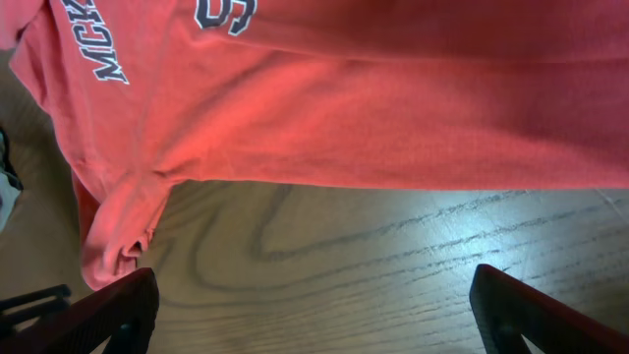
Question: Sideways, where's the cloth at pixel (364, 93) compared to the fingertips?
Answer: 2.7 cm to the right.

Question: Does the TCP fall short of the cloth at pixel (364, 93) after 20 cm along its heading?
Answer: No.

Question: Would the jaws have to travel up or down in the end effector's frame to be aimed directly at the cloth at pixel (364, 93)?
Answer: Up.

